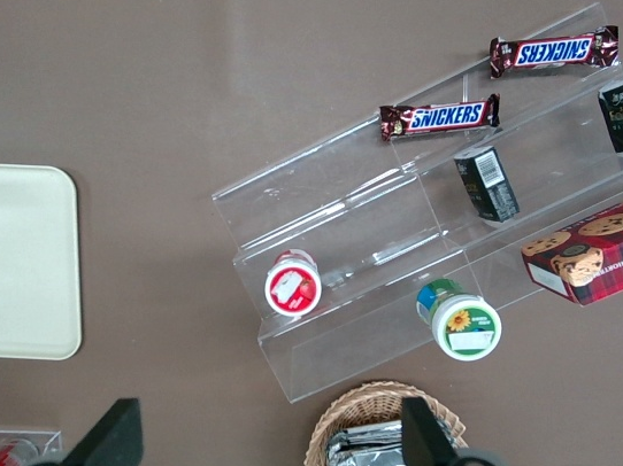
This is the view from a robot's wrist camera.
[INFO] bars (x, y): (439, 117)
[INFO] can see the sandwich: no
